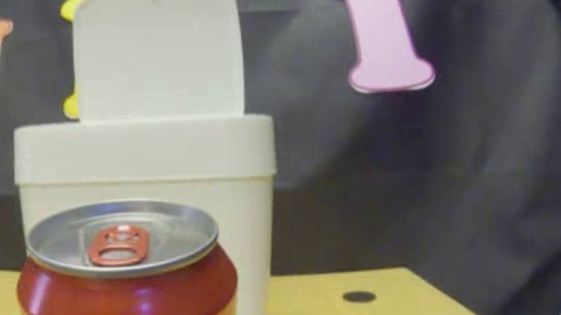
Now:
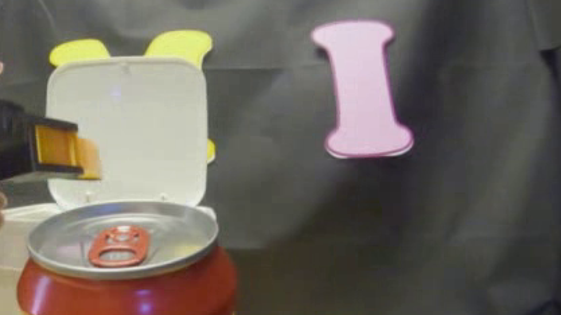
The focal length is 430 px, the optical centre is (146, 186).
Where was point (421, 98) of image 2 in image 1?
[437, 36]
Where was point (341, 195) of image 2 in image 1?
[367, 130]
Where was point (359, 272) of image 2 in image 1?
[393, 210]
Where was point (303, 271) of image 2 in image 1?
[337, 211]
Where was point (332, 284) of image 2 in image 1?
[367, 224]
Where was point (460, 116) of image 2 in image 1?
[476, 53]
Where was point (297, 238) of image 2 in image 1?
[329, 177]
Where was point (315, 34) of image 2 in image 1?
out of view
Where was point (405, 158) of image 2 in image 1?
[427, 92]
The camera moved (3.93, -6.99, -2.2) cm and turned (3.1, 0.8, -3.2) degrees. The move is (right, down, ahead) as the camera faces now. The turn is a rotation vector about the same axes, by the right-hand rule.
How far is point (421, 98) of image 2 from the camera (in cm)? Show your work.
In image 1: (437, 36)
Lens distortion: too large to triangulate
Depth ≈ 66.0 cm
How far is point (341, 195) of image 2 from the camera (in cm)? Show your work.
In image 1: (367, 130)
Lens distortion: too large to triangulate
Depth ≈ 71.5 cm
